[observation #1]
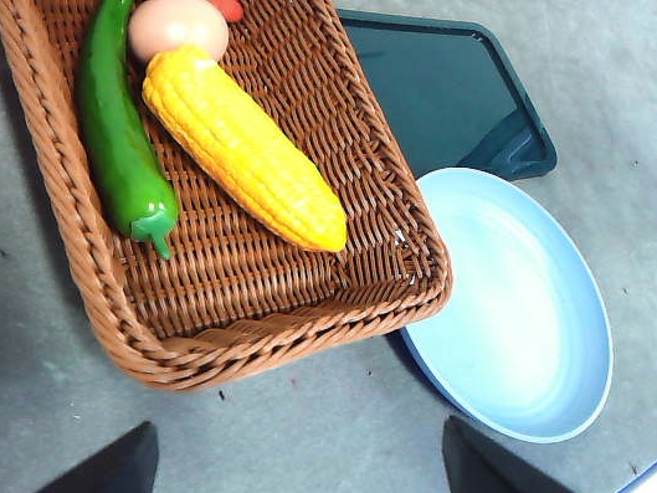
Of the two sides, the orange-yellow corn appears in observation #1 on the left.
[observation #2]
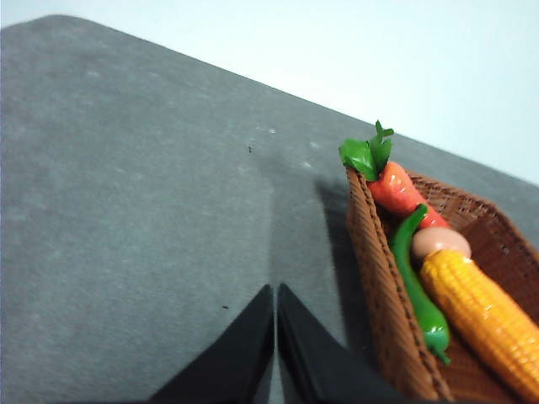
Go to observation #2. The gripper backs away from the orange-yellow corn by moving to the left.
